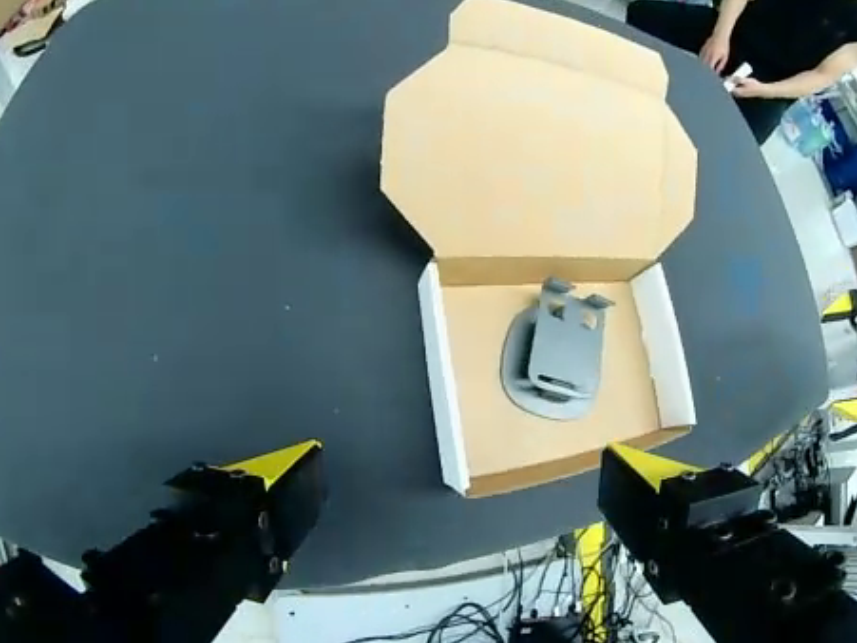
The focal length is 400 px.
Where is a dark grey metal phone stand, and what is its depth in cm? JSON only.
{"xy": [552, 345], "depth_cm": 27.3}
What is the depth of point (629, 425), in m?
0.297
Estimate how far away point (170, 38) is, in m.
0.280
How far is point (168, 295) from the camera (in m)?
0.225
